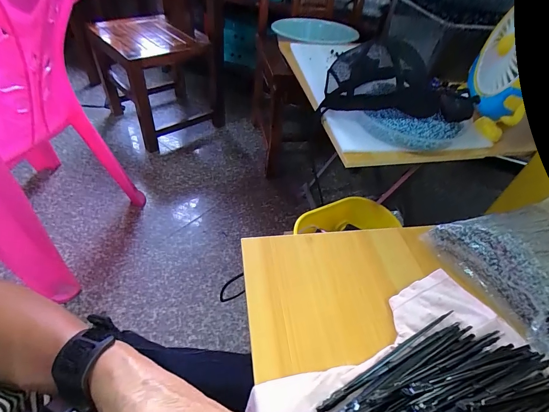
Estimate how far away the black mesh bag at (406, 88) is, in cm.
61.8
